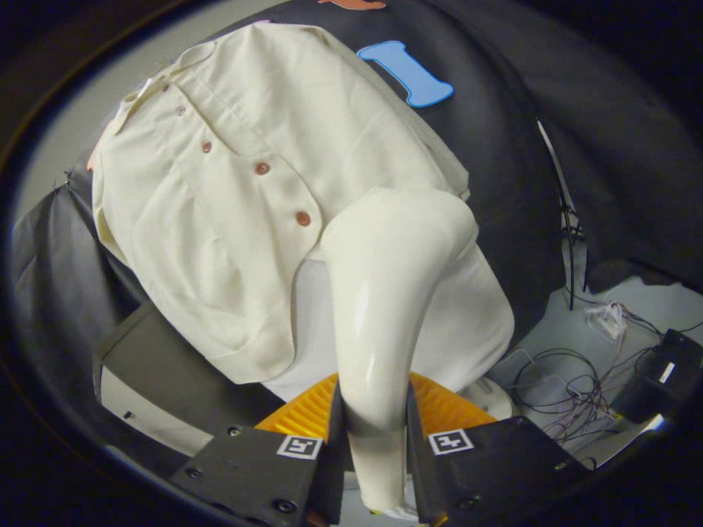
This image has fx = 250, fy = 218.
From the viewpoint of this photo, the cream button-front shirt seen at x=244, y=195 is 21.6 cm away.
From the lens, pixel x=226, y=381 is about 29.5 cm away.
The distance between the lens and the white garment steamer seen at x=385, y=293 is 10.8 cm.
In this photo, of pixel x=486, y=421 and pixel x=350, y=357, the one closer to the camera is pixel x=486, y=421.
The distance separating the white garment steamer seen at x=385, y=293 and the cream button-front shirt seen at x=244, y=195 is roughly 18.6 cm.
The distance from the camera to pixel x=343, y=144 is 20.5 cm.
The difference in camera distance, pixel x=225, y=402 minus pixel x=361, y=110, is 7.7 cm.
